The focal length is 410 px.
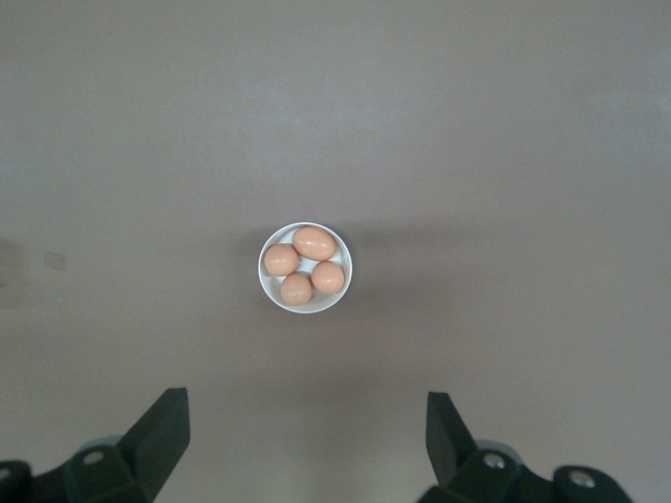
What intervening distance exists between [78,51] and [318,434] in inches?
24.15

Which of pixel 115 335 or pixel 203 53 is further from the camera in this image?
pixel 115 335

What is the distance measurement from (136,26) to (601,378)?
0.80 meters

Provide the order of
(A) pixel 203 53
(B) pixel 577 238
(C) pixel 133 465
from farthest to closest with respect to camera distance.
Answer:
(B) pixel 577 238 > (A) pixel 203 53 > (C) pixel 133 465

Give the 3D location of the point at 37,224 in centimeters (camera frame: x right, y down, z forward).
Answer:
(-40.7, -3.8, 54.4)

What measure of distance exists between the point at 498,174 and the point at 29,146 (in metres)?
0.62

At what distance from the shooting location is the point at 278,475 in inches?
24.58

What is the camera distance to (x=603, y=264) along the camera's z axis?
0.57 meters

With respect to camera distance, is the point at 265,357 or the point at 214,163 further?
the point at 265,357

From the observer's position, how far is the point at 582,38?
0.51 m

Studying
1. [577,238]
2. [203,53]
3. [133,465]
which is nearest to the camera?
[133,465]

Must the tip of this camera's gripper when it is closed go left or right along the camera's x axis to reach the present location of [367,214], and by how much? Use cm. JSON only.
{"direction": "right", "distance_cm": 5.0}

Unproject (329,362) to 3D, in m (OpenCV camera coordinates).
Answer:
(-0.012, 0.159, 0.590)

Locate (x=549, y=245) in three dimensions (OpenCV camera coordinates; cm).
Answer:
(29.5, -1.0, 56.2)

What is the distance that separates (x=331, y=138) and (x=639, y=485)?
2.346 feet

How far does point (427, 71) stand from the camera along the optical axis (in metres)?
0.51

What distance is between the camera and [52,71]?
506 mm

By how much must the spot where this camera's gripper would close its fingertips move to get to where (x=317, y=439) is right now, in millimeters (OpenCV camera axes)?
(-21, 224, 450)

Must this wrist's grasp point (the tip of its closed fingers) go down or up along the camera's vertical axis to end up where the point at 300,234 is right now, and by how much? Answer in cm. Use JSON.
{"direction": "up", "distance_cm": 8.4}

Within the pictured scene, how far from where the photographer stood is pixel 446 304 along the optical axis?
0.58m

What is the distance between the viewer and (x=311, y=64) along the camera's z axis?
510 mm

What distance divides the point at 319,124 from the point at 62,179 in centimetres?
34.8

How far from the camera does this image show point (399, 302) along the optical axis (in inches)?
22.62

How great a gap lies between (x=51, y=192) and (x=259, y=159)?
0.924 feet

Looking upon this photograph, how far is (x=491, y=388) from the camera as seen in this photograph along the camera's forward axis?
60.2cm

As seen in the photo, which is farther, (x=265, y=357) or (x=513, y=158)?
(x=265, y=357)

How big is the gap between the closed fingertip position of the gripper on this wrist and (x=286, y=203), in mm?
405
